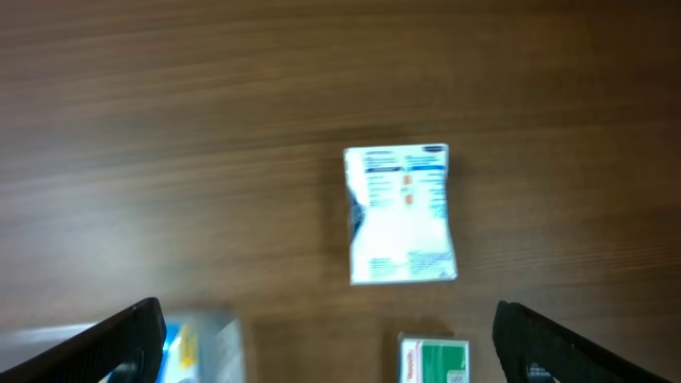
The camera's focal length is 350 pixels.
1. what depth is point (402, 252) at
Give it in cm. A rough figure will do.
27 cm
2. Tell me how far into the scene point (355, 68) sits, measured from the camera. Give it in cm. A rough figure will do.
33 cm
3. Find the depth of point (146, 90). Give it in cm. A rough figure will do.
32 cm
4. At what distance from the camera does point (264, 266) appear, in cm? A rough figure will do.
30 cm
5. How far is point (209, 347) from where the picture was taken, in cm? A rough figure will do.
26 cm
